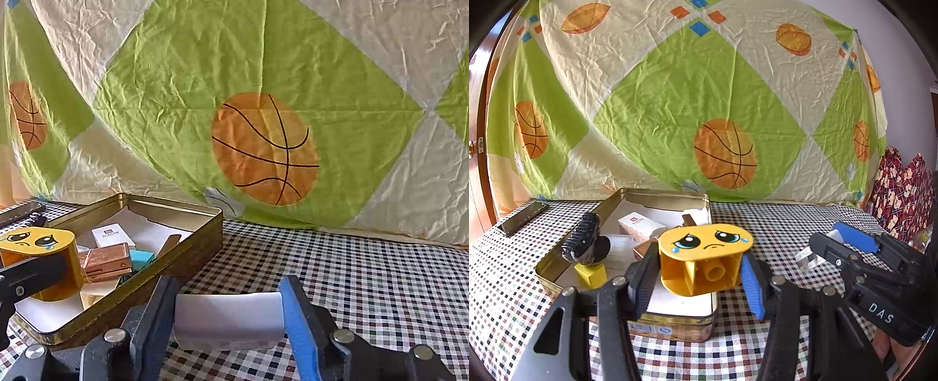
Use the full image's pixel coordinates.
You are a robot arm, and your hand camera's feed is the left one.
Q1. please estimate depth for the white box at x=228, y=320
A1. ~10.4 cm

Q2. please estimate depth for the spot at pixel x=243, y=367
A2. ~18.6 cm

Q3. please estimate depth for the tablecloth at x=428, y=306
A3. ~23.9 cm

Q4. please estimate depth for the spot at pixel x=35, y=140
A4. ~48.9 cm

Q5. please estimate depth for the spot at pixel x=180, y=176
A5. ~44.7 cm

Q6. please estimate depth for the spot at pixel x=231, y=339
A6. ~10.3 cm

